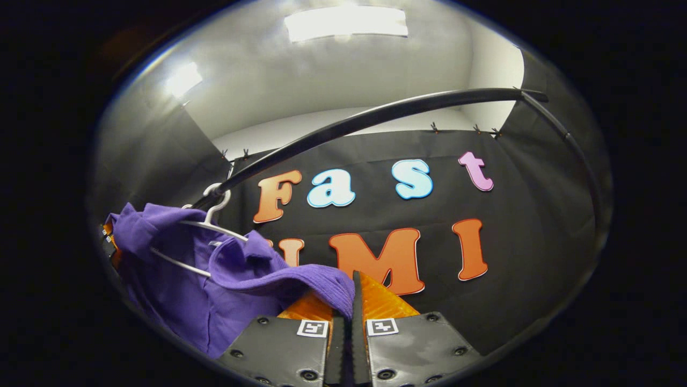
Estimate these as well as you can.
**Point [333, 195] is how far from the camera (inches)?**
It's 32.6 inches away.

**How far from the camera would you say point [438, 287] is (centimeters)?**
Looks like 54.3 centimeters.

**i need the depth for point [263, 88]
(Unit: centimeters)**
It's roughly 146.6 centimeters from the lens.

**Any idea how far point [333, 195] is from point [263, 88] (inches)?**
Around 71.4 inches.

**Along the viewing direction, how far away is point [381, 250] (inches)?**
I'd estimate 25.6 inches.

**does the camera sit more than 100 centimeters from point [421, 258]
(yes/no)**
no

